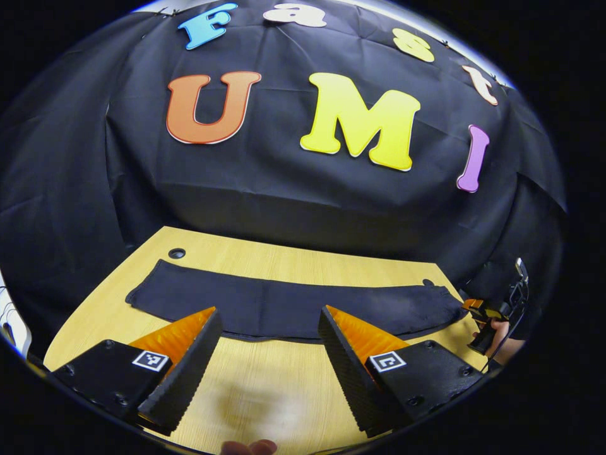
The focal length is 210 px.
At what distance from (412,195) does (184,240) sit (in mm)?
761

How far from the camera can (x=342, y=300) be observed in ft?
1.481

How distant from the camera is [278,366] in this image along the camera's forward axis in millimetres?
265

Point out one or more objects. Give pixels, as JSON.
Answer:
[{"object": "light yellow wood-grain table", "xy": [263, 392]}]

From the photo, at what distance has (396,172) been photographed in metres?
0.550

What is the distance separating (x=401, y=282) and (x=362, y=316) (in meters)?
0.243

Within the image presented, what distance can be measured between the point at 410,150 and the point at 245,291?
0.640 m

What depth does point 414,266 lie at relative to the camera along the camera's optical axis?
683mm

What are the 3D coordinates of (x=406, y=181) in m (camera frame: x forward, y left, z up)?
(0.559, -0.329, 0.164)

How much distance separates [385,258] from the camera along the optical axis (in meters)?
0.712

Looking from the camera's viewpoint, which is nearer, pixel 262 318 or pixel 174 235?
pixel 262 318

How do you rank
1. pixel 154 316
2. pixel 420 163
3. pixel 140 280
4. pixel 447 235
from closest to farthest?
pixel 154 316 → pixel 140 280 → pixel 420 163 → pixel 447 235

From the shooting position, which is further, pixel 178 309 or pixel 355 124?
pixel 355 124

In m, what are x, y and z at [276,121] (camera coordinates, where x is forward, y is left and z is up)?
(0.486, 0.062, 0.336)

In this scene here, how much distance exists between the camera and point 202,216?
609 mm

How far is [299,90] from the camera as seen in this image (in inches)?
17.56

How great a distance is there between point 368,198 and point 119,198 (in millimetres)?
887

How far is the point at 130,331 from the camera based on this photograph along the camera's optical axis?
222 millimetres
